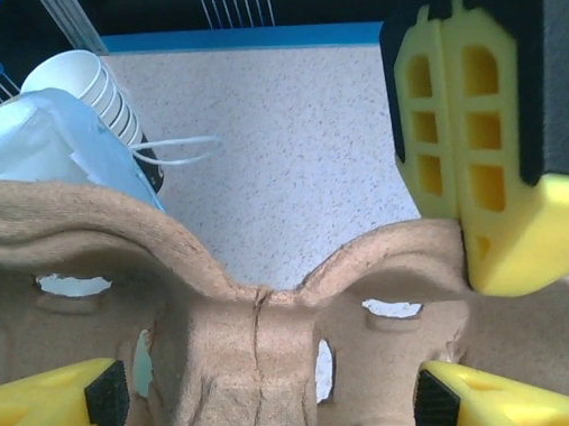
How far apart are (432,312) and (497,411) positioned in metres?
0.075

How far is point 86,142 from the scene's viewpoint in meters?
0.304

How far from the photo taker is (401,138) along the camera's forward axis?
0.119 metres

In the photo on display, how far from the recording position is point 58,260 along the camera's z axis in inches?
3.58

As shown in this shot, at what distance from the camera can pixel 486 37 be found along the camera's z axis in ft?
0.273

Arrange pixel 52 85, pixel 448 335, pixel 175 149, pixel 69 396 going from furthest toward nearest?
pixel 175 149, pixel 52 85, pixel 448 335, pixel 69 396

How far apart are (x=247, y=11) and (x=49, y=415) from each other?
733 millimetres

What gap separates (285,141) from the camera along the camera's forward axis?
1.898 ft

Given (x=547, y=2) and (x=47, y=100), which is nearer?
(x=547, y=2)

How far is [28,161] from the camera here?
0.338m

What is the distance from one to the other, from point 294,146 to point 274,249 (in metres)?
0.149

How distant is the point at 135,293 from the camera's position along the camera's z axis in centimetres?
12.5

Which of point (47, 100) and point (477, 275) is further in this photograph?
point (47, 100)

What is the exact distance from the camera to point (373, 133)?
21.98 inches

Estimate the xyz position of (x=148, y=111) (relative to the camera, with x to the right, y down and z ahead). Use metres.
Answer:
(-0.208, -0.155, 0.659)

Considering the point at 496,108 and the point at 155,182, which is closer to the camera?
the point at 496,108

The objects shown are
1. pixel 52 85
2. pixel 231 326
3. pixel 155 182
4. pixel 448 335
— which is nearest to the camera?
pixel 231 326

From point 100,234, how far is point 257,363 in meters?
0.043

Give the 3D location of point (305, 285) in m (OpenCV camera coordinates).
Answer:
(0.004, 0.016, 0.094)

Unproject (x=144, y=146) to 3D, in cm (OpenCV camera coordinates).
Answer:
(-16.5, -7.9, 50.7)

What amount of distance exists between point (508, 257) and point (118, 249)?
8.2 centimetres

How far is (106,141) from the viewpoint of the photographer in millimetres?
274

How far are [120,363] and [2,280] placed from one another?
55 millimetres
